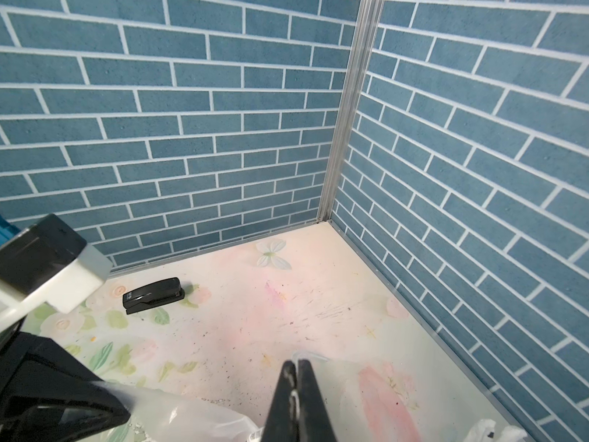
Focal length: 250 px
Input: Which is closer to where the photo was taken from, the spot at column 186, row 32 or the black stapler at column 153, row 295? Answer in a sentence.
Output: When the spot at column 186, row 32 and the black stapler at column 153, row 295 are compared by distance to the camera, the closer is the spot at column 186, row 32.
